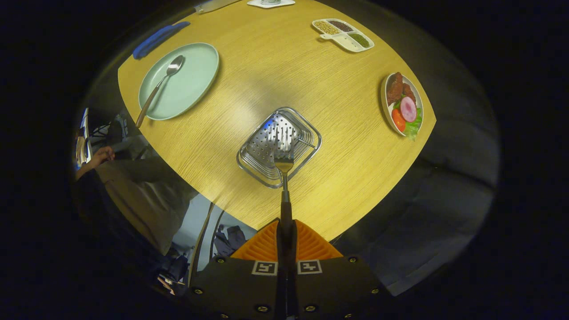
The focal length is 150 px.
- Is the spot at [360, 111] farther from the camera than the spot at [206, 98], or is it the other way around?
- the spot at [360, 111]
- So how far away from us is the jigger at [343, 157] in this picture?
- The camera can't see the jigger from here.
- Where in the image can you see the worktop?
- [266, 80]
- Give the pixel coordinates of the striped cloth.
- I don't see the striped cloth anywhere in the frame.
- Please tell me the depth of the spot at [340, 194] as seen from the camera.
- 13.5 inches
